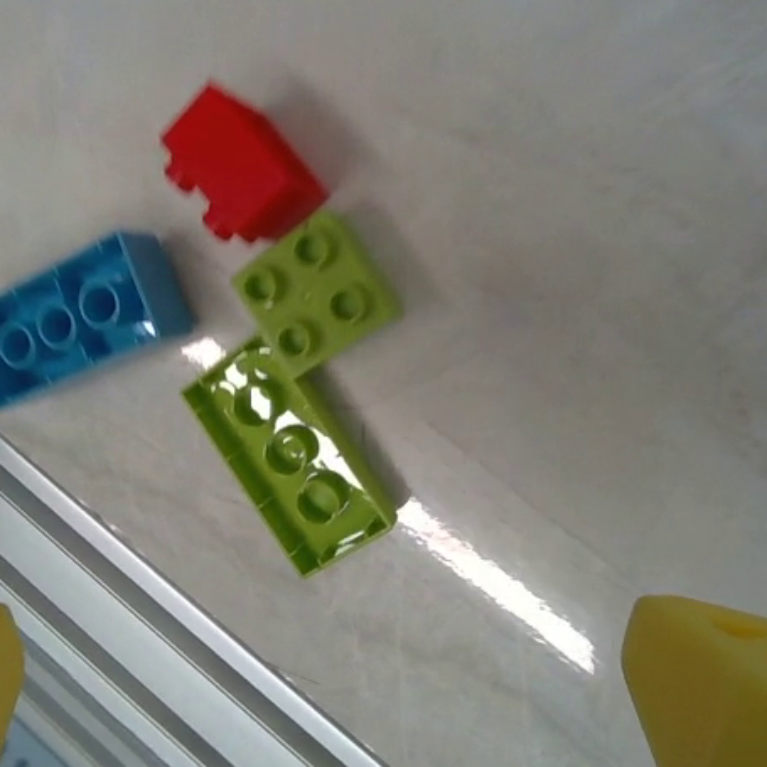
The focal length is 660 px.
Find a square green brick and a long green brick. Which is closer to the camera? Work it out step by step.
Square green brick: at (314, 292), depth ~ 16.5 cm
Long green brick: at (287, 455), depth ~ 18.6 cm
Comparison: 16.5 < 18.6
Closer to the camera: square green brick
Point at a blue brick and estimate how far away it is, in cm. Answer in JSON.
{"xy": [73, 316], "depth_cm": 18.5}
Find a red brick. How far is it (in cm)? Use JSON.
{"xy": [241, 162], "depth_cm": 15.5}
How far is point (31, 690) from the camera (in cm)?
24.2
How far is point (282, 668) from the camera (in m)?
0.207
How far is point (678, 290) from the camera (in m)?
0.158
